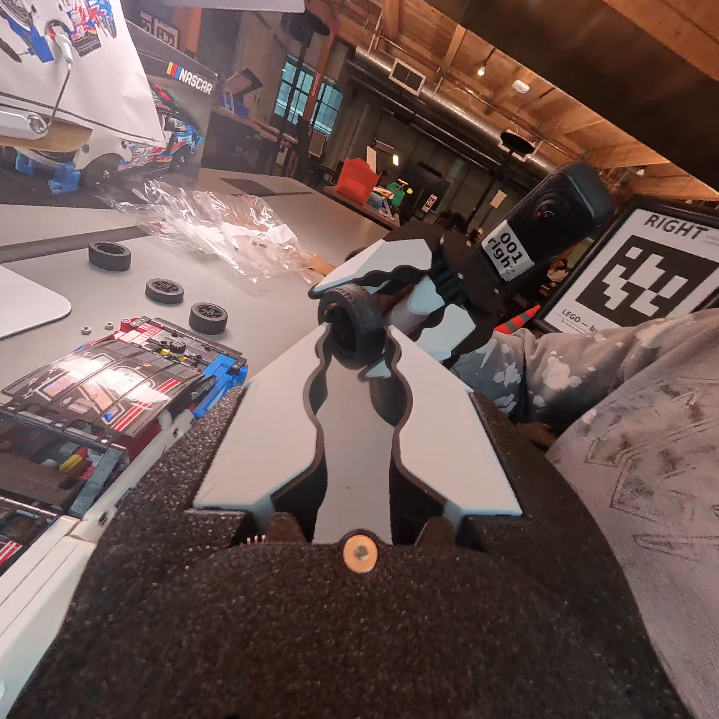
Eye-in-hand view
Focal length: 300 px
the spot at <558, 432> z distance from camera ... 0.425 meters.
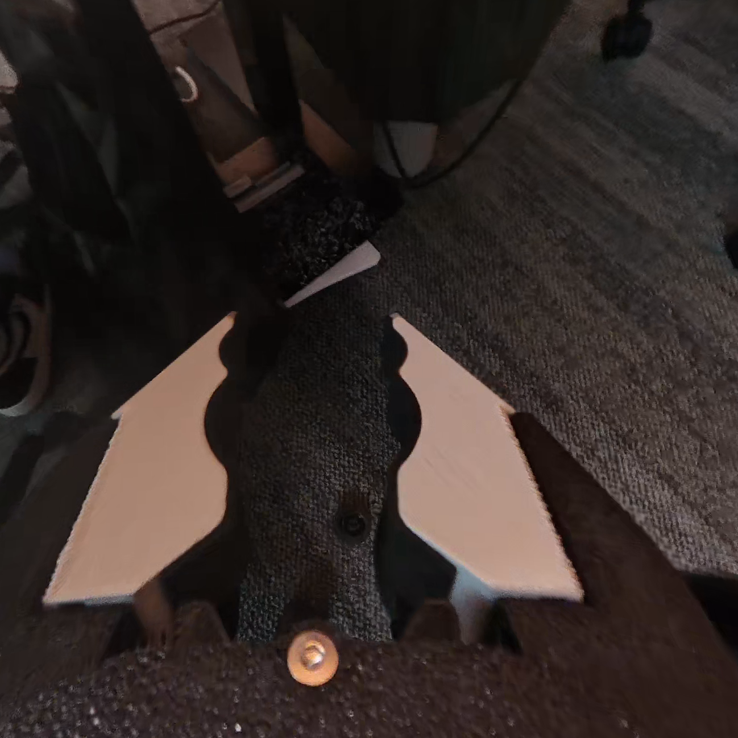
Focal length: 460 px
the spot at <714, 344> z distance from camera ... 0.615 meters.
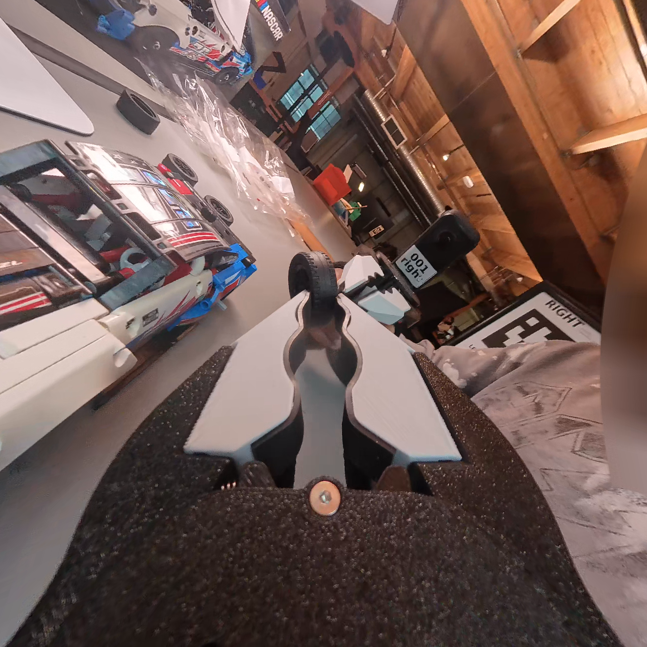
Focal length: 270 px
the spot at <566, 70> z distance from camera ... 2.868 meters.
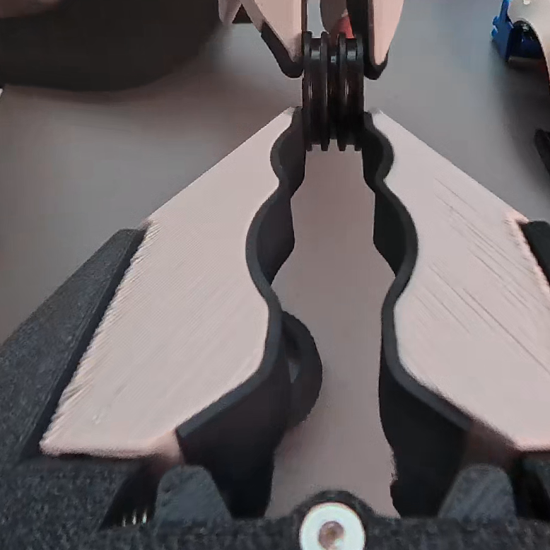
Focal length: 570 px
the spot at <141, 196> z distance from camera ... 0.267 meters.
